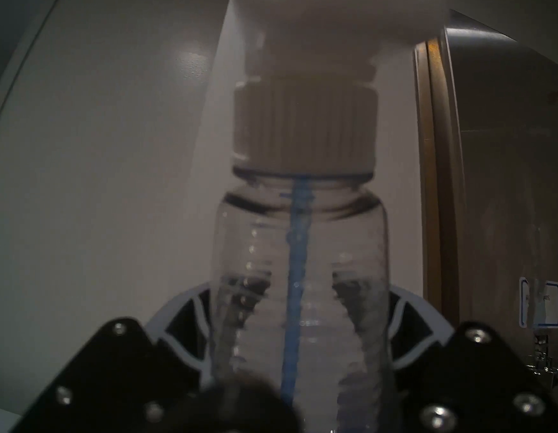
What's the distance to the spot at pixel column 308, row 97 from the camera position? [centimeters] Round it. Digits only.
7
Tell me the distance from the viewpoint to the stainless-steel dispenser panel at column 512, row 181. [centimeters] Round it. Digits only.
35
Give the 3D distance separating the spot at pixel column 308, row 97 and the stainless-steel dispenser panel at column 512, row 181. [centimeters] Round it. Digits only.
40
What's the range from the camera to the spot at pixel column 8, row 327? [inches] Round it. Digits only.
18
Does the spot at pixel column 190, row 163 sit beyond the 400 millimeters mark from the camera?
yes
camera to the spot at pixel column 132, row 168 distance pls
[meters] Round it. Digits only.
0.55
